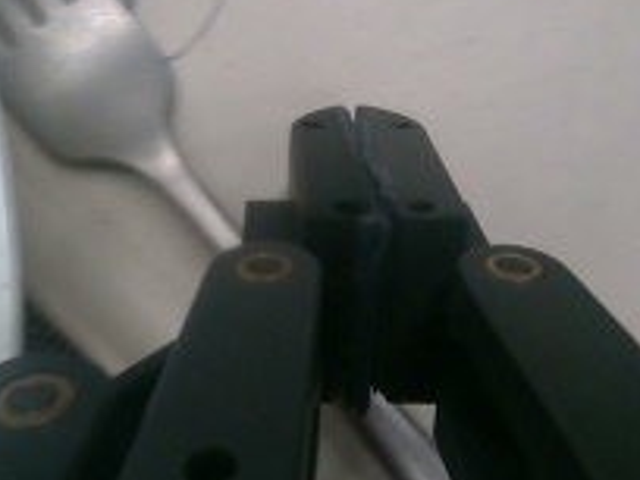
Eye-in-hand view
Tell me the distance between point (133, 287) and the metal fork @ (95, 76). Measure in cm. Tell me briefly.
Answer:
The direct distance between point (133, 287) and the metal fork @ (95, 76) works out to 3.3 cm.
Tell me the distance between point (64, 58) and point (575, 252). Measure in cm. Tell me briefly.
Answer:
The direct distance between point (64, 58) and point (575, 252) works out to 8.9 cm.
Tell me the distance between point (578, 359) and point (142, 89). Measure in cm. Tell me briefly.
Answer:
The direct distance between point (578, 359) and point (142, 89) works out to 7.6 cm.
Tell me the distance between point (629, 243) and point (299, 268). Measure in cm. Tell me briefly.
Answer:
The direct distance between point (629, 243) and point (299, 268) works out to 6.7 cm.
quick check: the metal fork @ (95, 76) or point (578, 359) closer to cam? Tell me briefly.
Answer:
Of the metal fork @ (95, 76) and point (578, 359), the lower depth value goes to point (578, 359).
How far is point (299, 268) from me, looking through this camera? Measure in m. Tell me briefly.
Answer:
Point (299, 268) has a depth from the camera of 0.080 m.
